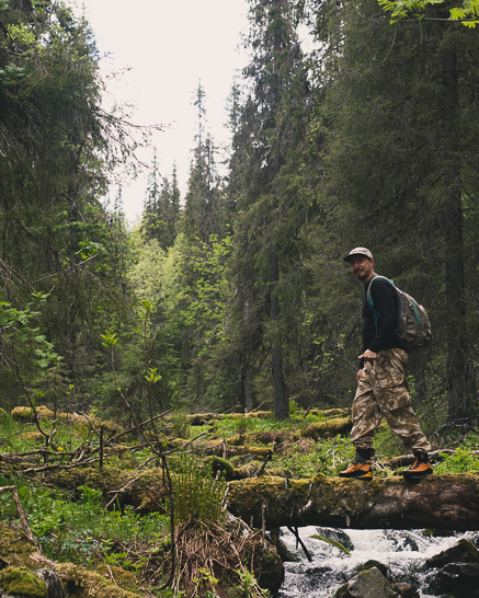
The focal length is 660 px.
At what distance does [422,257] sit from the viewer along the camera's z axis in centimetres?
1287

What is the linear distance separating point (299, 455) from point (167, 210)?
2306 inches

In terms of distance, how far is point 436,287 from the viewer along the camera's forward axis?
13.1m

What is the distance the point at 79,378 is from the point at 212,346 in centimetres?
1306

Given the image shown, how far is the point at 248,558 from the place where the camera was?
6.26 meters

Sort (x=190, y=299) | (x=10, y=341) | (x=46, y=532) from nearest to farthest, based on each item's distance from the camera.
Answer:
(x=46, y=532), (x=10, y=341), (x=190, y=299)

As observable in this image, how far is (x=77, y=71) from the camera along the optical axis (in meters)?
10.7

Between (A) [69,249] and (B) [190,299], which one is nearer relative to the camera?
(A) [69,249]

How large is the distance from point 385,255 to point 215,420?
36.0ft

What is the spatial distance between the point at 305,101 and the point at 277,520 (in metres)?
19.0

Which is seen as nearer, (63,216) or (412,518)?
(412,518)

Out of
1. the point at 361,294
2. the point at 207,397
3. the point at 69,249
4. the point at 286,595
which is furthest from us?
the point at 207,397

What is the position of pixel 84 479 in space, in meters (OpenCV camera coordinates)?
(-1.78, 2.09, 7.63)

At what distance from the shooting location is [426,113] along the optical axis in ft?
43.5

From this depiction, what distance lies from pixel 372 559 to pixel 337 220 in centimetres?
844

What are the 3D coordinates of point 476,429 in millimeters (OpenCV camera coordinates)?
(4474, 2474, 12095)

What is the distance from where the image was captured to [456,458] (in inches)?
348

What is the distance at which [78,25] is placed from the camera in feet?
41.7

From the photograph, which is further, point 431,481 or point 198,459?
point 198,459

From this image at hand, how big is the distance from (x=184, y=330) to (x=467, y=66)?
70.8 ft

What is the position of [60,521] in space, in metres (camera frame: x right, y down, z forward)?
(-1.64, 2.06, 6.09)

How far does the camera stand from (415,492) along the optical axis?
6.18 m

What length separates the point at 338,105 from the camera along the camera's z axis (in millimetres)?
15427
